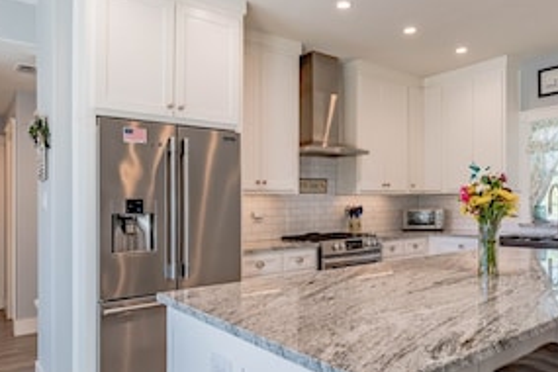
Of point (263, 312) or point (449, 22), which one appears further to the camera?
point (449, 22)

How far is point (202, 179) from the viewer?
3197 millimetres

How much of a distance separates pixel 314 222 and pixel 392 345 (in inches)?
152

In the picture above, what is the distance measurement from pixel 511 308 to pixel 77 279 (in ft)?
7.84

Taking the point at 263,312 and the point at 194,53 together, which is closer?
the point at 263,312

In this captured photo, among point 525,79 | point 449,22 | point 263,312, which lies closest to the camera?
point 263,312

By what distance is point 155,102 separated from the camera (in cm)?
310

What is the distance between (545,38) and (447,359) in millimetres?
4018

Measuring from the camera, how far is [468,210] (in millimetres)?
1996

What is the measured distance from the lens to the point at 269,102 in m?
4.18

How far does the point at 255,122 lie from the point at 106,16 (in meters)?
1.46

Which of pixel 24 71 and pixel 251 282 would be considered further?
pixel 24 71

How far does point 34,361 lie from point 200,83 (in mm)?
2614

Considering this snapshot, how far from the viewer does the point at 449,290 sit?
5.35ft

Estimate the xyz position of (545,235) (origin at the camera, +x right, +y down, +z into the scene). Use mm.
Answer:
(2510, 478, 4206)

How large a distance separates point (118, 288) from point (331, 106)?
263 cm

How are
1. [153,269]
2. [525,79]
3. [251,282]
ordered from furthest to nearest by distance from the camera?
[525,79] > [153,269] > [251,282]

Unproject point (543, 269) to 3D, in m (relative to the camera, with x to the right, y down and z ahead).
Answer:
(1.22, 0.39, 2.05)

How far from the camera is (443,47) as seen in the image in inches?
171

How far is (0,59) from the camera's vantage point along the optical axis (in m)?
3.97

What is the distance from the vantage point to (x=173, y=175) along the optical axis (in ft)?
10.1

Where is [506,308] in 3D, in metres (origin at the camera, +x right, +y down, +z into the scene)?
(0.67, 0.36, 1.31)

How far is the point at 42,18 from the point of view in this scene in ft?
11.2
